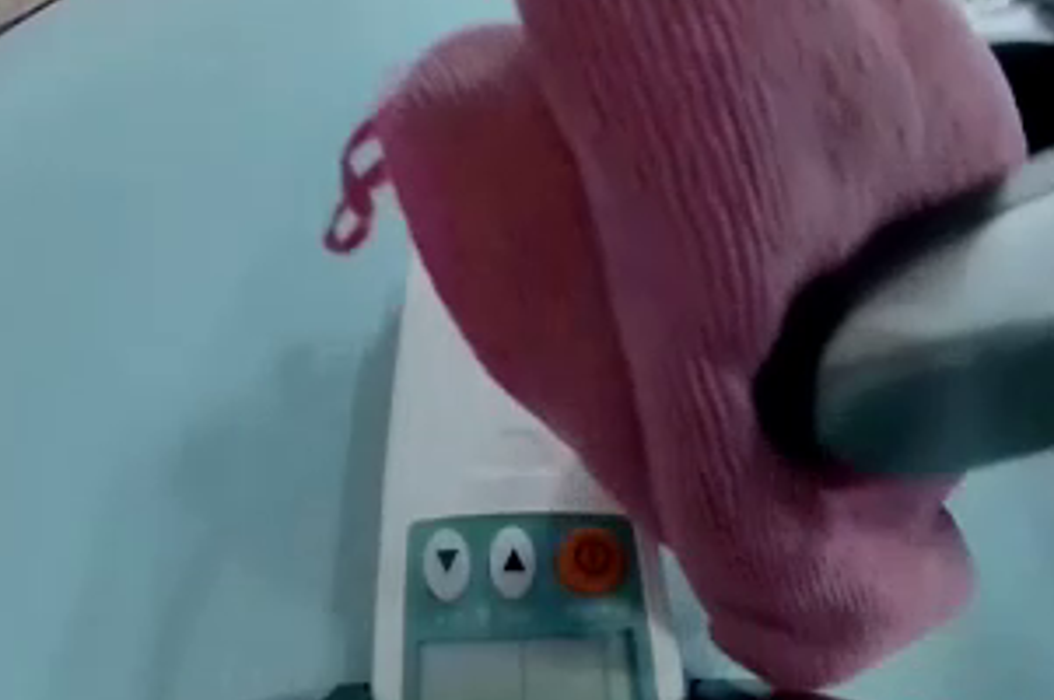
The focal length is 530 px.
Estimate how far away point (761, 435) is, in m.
0.064
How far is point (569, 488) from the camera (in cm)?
7.7
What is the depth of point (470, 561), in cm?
7.3
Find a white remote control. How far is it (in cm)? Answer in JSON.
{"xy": [519, 687], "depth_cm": 6.6}
